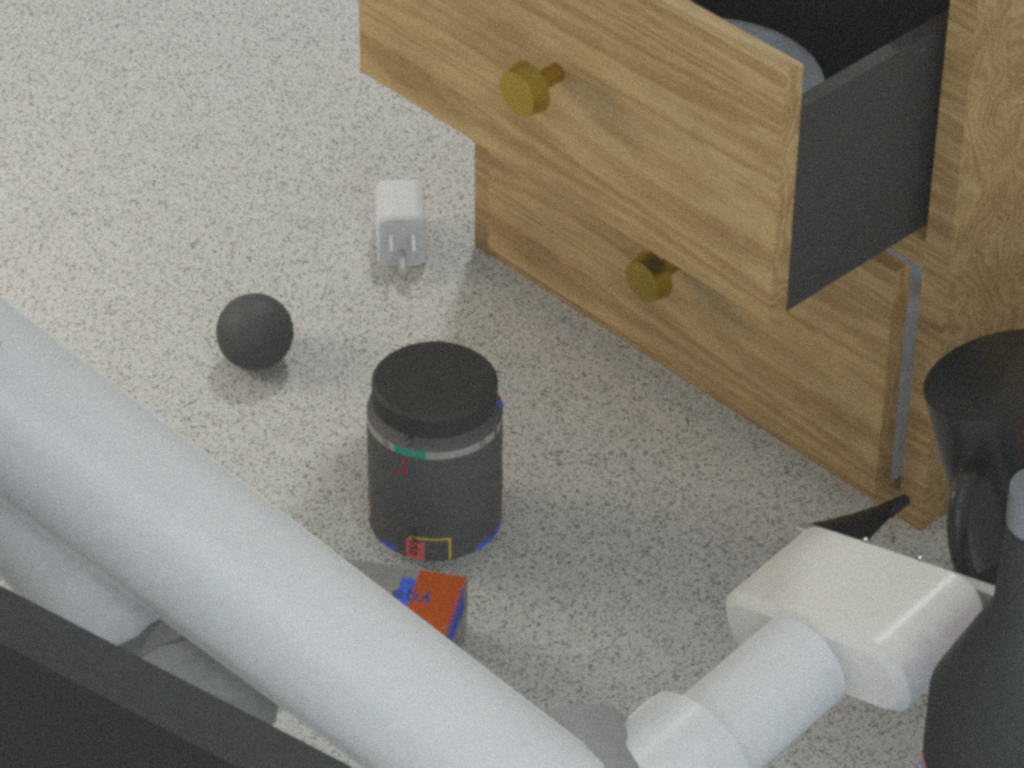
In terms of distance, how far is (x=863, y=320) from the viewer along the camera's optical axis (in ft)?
6.012

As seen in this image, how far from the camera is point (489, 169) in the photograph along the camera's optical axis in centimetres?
201.7

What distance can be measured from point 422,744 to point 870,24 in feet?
1.673

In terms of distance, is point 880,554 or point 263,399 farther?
point 263,399

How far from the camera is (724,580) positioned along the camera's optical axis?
186.3 centimetres

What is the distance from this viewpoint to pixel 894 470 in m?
1.897

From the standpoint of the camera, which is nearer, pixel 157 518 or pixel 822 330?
pixel 157 518

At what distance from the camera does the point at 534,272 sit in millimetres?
2029

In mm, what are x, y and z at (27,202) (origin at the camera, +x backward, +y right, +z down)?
(-2111, -283, -106)

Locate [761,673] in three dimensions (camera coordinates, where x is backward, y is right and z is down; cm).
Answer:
(-161.2, 11.1, 12.9)

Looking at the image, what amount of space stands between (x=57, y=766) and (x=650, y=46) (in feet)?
2.168

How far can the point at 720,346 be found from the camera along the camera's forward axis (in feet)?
6.336

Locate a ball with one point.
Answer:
(254, 331)

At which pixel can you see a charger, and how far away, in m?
[400, 223], 2.045 m

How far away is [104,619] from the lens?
150.5 cm

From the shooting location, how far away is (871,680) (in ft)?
5.320

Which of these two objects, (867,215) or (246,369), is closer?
(867,215)

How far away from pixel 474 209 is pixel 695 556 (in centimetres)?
29.1

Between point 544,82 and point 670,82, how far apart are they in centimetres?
7.1
